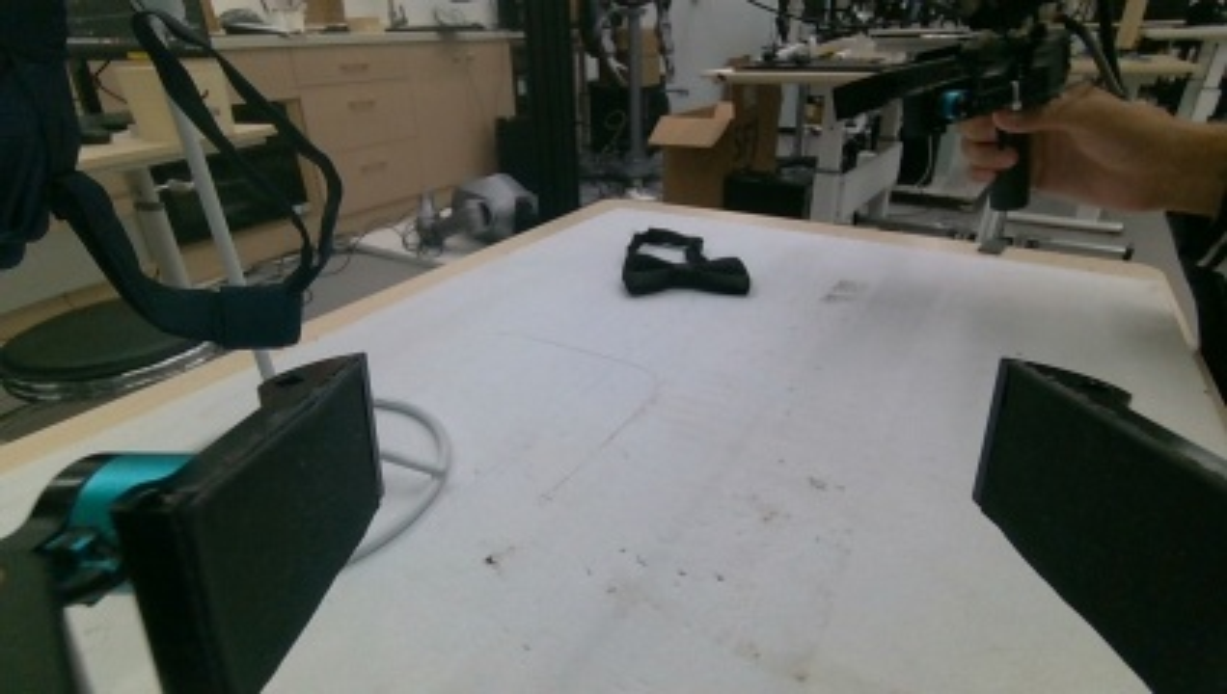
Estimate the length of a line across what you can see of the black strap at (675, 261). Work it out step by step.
Actual size ≈ 9.0 cm
Edges: (626, 261), (739, 261)
Apparent size = 739 - 626 = 113 px
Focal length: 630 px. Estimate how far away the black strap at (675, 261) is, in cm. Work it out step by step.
Depth = focal length * actual size / apparent size = 630 * 9.0 / 113 = 50.2 cm
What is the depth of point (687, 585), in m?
0.234
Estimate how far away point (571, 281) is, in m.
0.519
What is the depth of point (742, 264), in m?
0.502
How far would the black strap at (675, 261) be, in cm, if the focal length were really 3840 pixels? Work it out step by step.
Depth = focal length * actual size / apparent size = 3840 * 9.0 / 113 = 305.8 cm
